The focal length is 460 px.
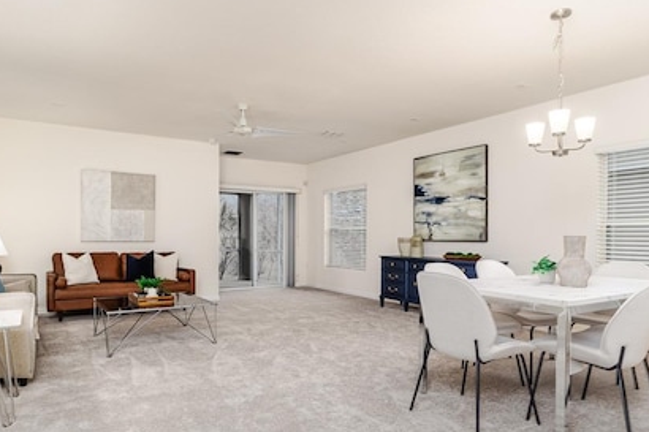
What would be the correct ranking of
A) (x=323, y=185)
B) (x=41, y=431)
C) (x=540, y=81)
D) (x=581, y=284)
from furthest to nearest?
(x=323, y=185), (x=540, y=81), (x=581, y=284), (x=41, y=431)

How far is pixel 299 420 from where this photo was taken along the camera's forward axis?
2.58 meters

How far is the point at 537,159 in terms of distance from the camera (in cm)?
540

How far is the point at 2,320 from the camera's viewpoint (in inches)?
99.1

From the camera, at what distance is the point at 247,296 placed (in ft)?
25.4

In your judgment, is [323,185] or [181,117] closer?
[181,117]

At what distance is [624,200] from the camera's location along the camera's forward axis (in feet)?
15.6

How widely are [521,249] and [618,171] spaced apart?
4.12ft

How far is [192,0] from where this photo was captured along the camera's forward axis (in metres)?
2.93

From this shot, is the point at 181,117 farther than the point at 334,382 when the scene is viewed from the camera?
Yes

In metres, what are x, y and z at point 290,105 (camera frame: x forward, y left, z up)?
(5.26, 0.40, 1.23)

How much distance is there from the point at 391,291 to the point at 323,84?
3.36 m

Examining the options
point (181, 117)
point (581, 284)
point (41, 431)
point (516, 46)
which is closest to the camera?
point (41, 431)

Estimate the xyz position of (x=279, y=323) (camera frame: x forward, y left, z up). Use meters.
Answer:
(5.41, 0.55, -1.29)

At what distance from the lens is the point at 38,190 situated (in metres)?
5.99

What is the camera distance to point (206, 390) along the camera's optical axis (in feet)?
9.95

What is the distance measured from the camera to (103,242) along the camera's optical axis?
6423 mm

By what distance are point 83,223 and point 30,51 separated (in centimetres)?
313

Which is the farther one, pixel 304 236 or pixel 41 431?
pixel 304 236

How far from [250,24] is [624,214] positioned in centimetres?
398

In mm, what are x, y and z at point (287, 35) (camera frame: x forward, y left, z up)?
(3463, 284, 1308)

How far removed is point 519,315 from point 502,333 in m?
0.54

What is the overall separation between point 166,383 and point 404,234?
470cm
